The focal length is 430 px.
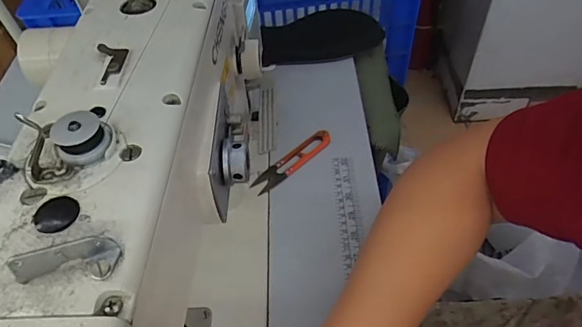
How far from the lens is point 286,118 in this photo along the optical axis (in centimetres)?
57.1

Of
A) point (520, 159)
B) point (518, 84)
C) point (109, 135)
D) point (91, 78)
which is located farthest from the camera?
point (518, 84)

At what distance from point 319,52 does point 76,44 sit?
0.40 meters

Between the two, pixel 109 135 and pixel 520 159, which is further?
pixel 520 159

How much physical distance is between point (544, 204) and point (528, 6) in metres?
1.01

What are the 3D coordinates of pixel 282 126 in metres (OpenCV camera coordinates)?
(-0.011, -0.048, 0.563)

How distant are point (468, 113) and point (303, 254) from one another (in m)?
1.35

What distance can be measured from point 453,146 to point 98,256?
0.27m

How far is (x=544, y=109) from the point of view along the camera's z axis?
32.2 cm

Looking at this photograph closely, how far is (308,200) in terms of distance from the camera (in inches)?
19.23

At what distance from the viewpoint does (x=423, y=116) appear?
163.1cm

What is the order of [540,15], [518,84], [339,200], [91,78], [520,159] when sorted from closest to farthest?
[91,78], [520,159], [339,200], [540,15], [518,84]

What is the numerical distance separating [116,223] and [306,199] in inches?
11.72

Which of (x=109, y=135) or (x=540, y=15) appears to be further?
(x=540, y=15)

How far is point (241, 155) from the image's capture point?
1.121 ft

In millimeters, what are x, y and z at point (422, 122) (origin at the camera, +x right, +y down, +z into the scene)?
(492, -155, 1626)

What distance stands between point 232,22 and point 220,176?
188mm

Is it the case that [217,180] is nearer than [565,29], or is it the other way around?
[217,180]

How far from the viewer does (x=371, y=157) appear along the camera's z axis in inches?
20.96

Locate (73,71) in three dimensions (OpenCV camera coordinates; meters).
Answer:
(-0.143, -0.061, 0.284)

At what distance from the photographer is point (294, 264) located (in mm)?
439

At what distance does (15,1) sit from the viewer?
4.780ft

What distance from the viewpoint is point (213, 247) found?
0.45 metres
